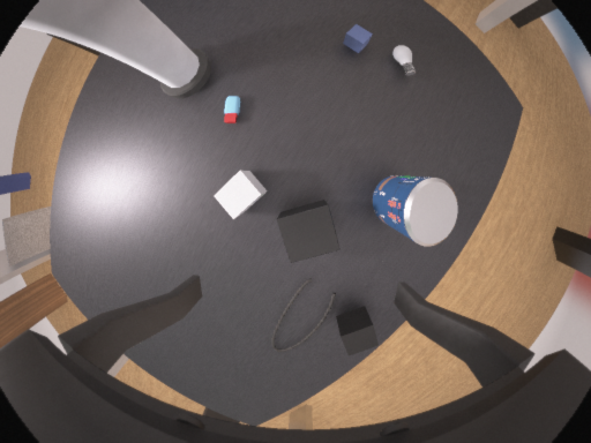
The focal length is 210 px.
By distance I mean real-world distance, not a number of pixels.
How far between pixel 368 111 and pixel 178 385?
81.3 centimetres

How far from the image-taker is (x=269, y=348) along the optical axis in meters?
0.361

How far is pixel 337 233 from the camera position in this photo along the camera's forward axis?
1.003ft

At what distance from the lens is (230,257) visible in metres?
0.320

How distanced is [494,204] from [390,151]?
1.426m

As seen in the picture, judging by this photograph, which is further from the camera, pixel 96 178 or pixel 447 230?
pixel 96 178

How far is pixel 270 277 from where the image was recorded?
32.5 cm

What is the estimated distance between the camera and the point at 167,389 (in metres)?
1.523

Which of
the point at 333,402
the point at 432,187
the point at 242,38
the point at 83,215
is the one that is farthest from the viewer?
the point at 333,402

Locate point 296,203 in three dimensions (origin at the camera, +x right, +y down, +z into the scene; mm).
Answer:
(1, -25, 298)

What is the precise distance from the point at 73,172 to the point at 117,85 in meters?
0.239

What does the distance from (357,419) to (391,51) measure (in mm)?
2831

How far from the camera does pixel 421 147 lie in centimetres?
27.2

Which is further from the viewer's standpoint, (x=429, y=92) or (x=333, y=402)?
(x=333, y=402)

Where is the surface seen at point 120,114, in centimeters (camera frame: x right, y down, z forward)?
(-33.7, -20.6, 26.9)

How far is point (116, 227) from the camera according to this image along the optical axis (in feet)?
1.043

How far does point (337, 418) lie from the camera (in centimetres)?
150.7
